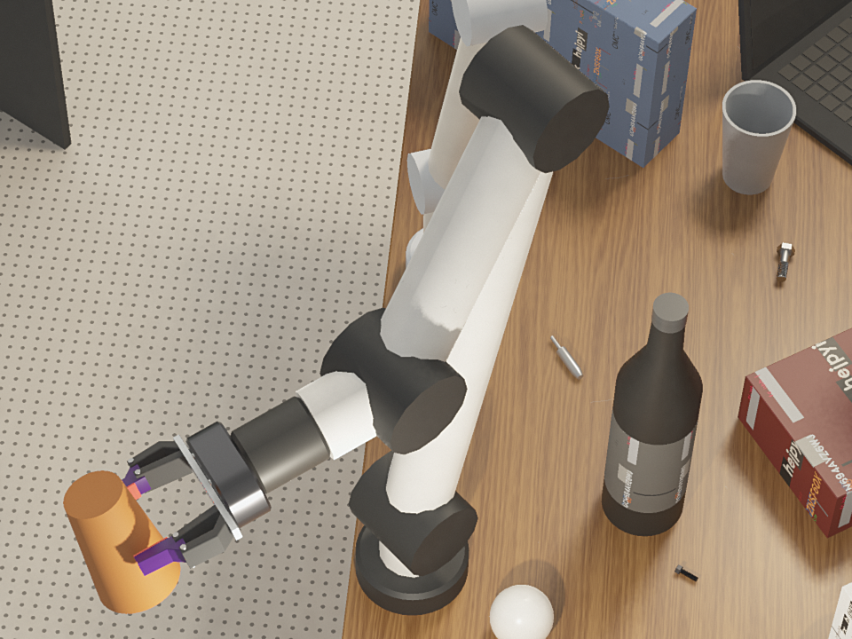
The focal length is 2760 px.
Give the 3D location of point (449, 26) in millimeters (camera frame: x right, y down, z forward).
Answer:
(24, -304, 2863)

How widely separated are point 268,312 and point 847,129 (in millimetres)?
1086

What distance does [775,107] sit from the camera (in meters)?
2.74

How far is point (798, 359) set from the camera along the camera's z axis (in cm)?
256.9

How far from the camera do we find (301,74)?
3921 millimetres

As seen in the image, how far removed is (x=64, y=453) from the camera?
3.53 metres

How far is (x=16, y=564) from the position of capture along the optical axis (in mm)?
3433

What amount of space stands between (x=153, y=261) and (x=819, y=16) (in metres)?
1.16

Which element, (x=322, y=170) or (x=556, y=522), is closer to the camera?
(x=556, y=522)

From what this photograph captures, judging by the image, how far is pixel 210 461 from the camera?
6.859 feet

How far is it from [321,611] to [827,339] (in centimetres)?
101.8

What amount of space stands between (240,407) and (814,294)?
1.08 m

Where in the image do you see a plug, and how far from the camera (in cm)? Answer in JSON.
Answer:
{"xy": [568, 359], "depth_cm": 263.6}

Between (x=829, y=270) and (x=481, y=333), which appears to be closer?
(x=481, y=333)

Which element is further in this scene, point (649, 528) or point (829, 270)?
point (829, 270)

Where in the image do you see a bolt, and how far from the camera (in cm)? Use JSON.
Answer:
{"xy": [784, 260], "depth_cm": 270.8}

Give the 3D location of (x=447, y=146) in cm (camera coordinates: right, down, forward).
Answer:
(1.9, -15.5, 247.5)

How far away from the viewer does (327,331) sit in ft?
11.99

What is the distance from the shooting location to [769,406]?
2536 millimetres
